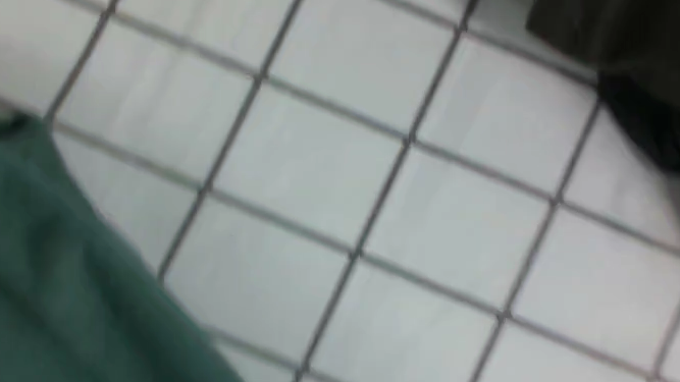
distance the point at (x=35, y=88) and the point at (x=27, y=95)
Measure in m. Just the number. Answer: 0.003
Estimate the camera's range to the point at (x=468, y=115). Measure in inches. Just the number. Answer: 10.9
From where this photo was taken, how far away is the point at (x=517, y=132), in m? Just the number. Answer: 0.278
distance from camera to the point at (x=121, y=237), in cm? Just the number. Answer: 25.6
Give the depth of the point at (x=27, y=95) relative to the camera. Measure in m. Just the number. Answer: 0.264
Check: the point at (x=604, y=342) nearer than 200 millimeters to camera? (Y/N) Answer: N
